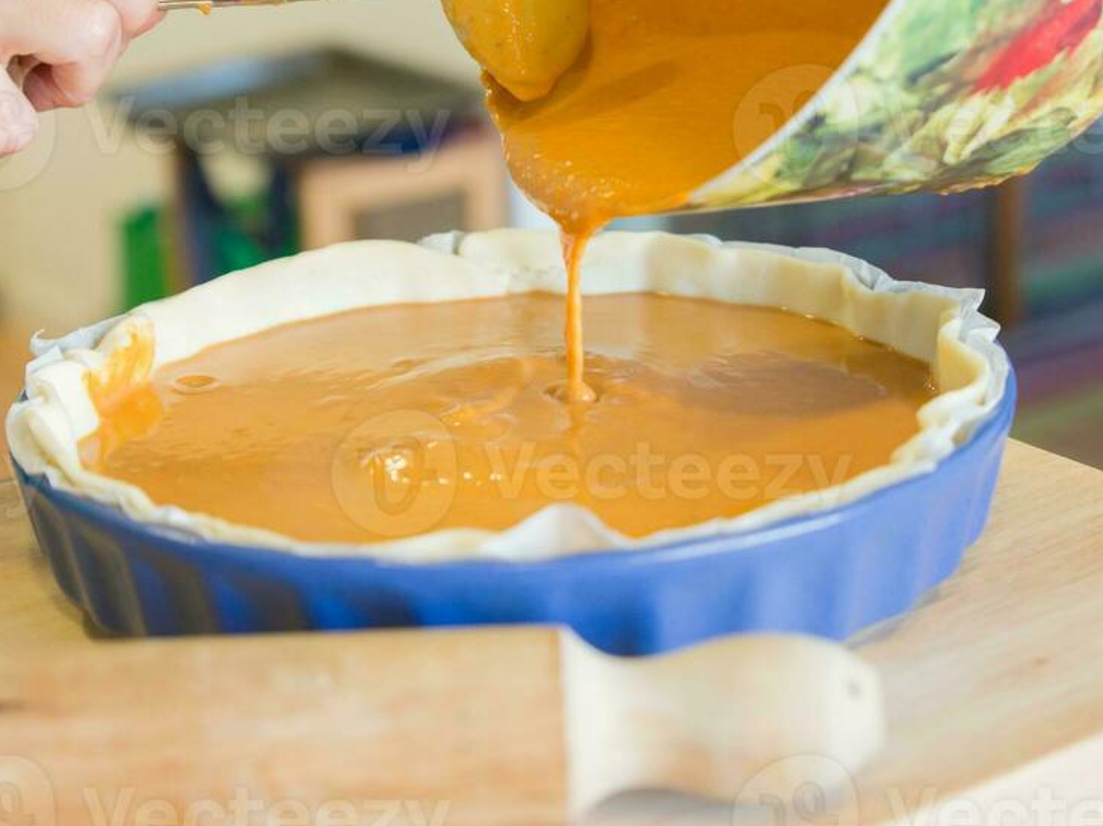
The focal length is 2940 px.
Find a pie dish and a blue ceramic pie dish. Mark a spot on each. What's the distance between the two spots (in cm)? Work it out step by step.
Pie dish: at (556, 542), depth ≈ 72.2 cm
Blue ceramic pie dish: at (556, 589), depth ≈ 71.6 cm
Gap in the image plane ≈ 1.1 cm
Depth gap = 72.2 - 71.6 = 0.6 cm
Total distance = √(gap in the image plane² + depth gap²) = √(1.1² + 0.6²) = 1.3 cm
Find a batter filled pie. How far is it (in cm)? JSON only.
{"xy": [497, 409], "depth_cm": 85.6}
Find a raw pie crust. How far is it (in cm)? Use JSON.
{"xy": [494, 277], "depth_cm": 96.6}
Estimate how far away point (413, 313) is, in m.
0.951
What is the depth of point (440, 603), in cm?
71.9
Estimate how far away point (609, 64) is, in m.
0.909
